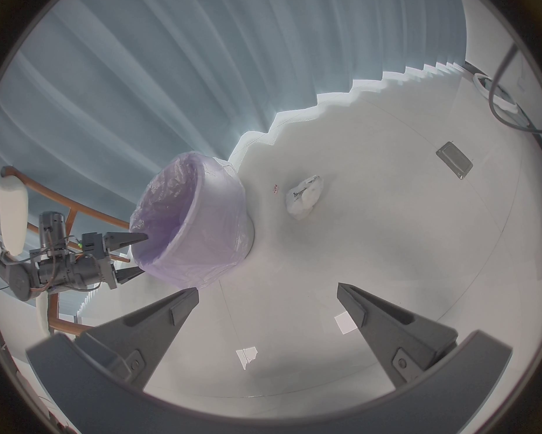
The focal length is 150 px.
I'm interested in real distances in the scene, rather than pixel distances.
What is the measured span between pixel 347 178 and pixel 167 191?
466 mm

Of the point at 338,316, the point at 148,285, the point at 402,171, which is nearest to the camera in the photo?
the point at 338,316

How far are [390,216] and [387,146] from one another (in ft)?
0.79

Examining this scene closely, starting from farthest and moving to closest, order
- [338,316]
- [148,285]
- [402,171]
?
[148,285]
[402,171]
[338,316]

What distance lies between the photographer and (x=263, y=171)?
0.51 meters

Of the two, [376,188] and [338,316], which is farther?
[376,188]

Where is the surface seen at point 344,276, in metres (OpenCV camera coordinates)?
(0.163, 0.132, 0.301)

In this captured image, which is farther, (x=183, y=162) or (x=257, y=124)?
(x=257, y=124)

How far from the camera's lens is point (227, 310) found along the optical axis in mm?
359

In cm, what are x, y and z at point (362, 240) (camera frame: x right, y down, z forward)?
(21.2, 5.4, 31.7)

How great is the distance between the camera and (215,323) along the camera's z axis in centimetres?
35.3

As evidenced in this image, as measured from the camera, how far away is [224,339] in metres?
0.33

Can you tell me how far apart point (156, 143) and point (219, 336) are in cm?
65.2

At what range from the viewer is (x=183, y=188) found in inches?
12.24

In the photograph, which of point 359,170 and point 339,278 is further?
point 359,170

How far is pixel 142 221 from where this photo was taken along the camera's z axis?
0.30 m

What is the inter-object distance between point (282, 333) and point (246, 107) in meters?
0.69

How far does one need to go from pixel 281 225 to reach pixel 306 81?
547 mm

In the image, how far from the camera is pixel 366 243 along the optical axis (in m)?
0.31

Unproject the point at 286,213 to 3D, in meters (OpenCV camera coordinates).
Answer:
(0.042, -0.011, 0.417)

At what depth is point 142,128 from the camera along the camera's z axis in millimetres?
363

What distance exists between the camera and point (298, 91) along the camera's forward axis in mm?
458

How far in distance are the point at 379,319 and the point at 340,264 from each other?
290mm
